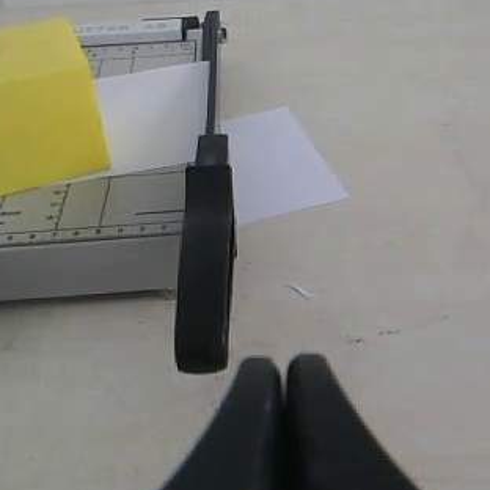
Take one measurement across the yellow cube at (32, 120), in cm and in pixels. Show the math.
True span: about 8.2 cm
Edges: (10, 26), (47, 184)
Apparent span = sqrt((47 - 10)^2 + (184 - 26)^2) = 162 px
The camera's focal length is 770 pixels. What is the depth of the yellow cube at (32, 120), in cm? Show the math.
Depth = focal length * true span / apparent span = 770 * 8.2 / 162 = 39.0 cm
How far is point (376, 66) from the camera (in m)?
0.56
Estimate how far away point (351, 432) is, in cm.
9.2
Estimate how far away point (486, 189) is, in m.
0.43
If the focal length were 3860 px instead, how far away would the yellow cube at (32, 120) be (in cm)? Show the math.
Depth = focal length * true span / apparent span = 3860 * 8.2 / 162 = 195.4 cm
